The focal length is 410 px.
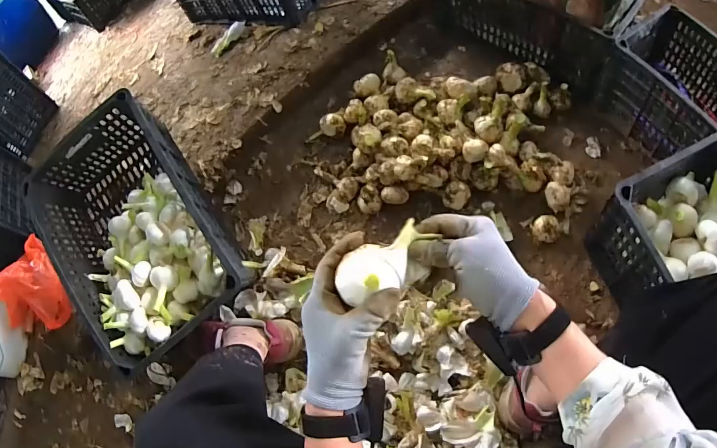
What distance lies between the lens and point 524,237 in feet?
2.531

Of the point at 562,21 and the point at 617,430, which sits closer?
the point at 617,430

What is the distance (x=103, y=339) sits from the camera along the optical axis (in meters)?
0.610

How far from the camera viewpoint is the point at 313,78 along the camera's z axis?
0.911m

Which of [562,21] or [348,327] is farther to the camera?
[562,21]

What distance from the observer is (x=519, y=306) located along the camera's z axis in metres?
0.333

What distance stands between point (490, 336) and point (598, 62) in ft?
2.260

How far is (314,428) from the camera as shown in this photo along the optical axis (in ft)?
1.119

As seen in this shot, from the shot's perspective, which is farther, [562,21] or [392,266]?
[562,21]

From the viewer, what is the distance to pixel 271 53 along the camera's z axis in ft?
3.096

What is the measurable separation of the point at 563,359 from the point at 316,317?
0.227 meters

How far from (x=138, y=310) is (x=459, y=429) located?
1.951ft

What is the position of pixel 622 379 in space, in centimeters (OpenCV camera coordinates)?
(22.7, 13.1, 27.9)

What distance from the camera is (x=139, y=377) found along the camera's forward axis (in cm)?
81.8

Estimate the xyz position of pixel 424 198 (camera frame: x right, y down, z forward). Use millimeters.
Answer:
(143, -56, 879)

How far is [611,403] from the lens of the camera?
270 mm

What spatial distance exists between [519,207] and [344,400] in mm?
580

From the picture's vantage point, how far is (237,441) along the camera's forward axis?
1.187 feet

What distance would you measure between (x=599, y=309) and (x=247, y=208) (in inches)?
30.43

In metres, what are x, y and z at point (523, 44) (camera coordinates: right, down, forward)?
(0.374, -0.438, 0.843)

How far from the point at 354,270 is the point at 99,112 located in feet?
1.903
